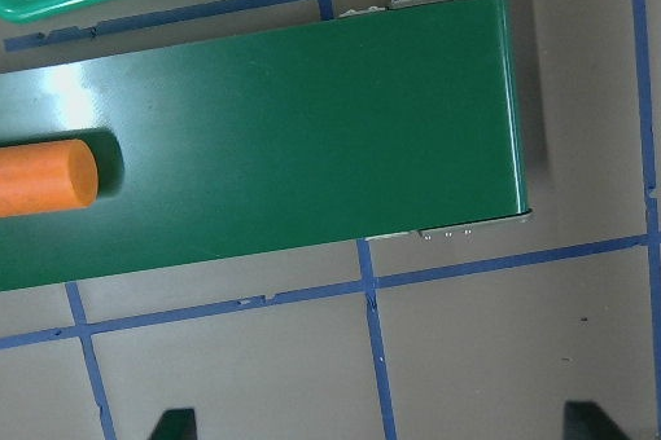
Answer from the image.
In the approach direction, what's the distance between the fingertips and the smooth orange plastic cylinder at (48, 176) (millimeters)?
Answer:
About 228 mm
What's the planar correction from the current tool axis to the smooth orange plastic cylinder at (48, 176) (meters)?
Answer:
Left 0.192 m, up 0.049 m
